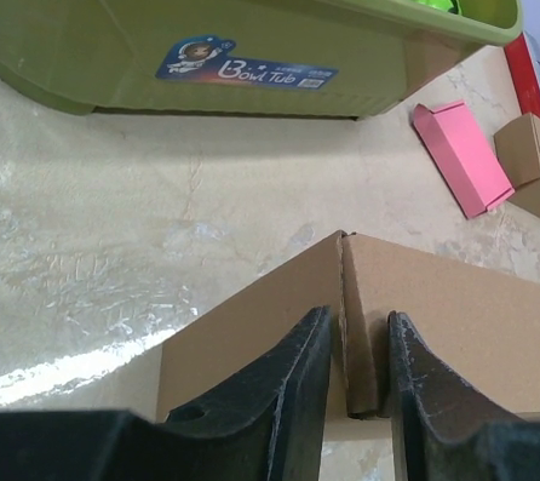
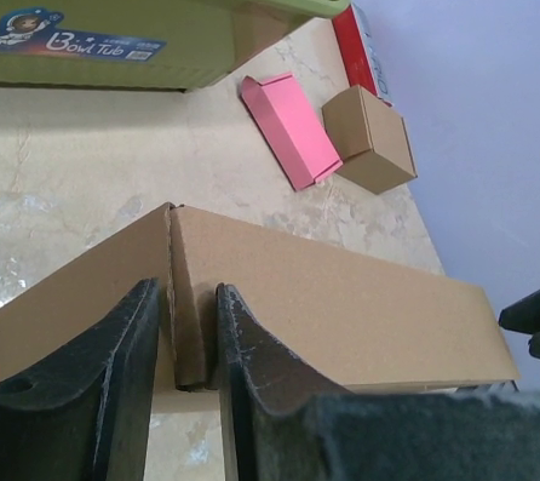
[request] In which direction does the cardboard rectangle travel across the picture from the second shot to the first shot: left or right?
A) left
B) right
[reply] B) right
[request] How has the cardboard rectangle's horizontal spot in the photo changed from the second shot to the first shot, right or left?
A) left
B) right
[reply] B) right
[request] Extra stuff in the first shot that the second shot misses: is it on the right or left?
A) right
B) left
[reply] B) left
